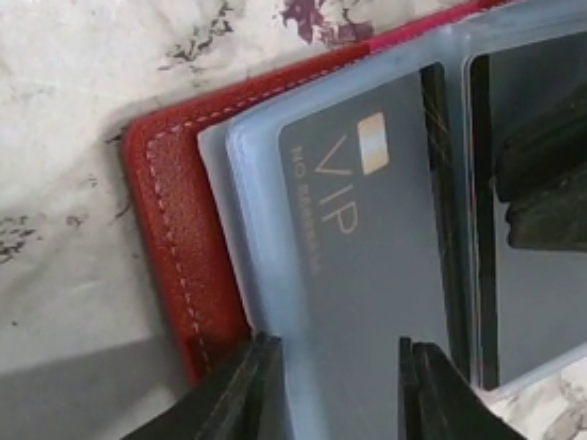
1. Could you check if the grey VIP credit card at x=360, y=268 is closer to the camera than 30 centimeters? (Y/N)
Y
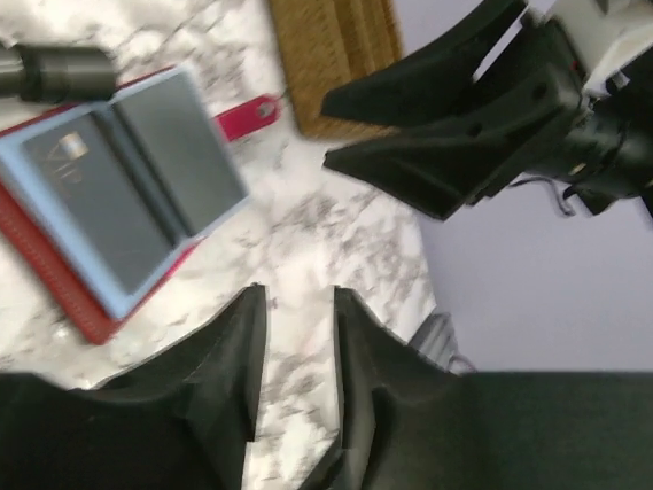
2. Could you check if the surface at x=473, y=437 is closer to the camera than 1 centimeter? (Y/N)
N
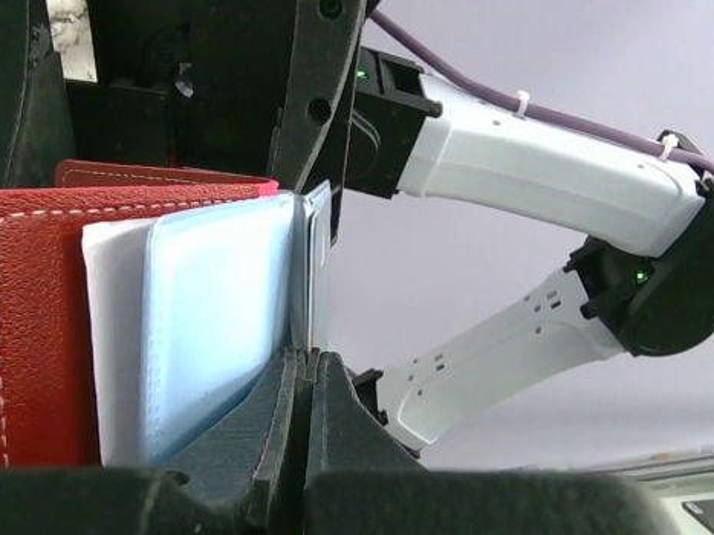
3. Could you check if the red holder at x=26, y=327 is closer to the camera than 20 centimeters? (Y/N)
Y
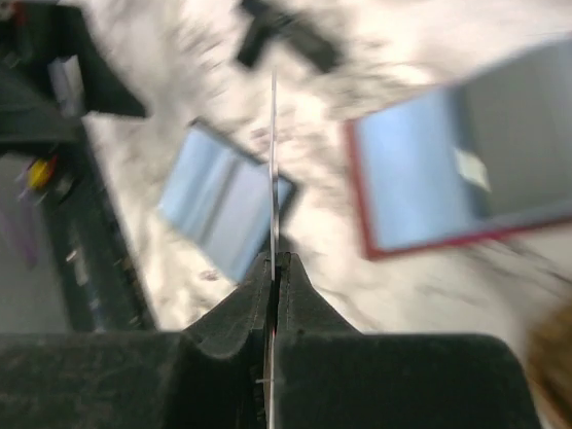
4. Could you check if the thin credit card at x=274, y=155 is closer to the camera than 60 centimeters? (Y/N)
Y
